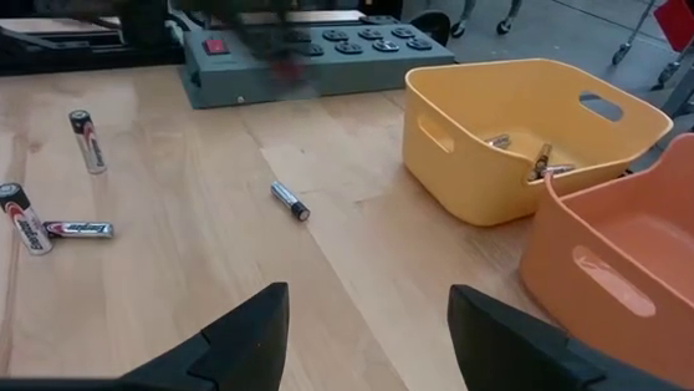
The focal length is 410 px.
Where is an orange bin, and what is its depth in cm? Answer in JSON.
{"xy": [624, 267], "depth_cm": 19.7}
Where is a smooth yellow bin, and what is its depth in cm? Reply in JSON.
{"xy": [473, 101], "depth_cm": 39.3}
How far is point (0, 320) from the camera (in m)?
0.220
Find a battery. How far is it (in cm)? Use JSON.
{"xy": [14, 203], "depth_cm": 22.8}
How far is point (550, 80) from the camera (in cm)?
40.4
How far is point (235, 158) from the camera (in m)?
0.356
